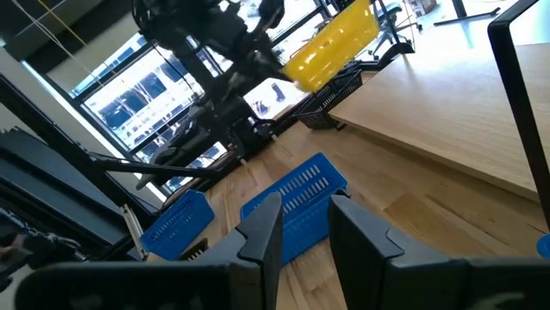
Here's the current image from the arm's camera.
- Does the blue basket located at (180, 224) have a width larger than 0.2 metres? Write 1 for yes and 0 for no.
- 0
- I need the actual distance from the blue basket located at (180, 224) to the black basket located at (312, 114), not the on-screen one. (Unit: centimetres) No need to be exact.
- 36 centimetres.
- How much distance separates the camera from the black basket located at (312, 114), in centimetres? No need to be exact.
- 61 centimetres.
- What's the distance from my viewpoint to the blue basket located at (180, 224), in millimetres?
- 575 millimetres.
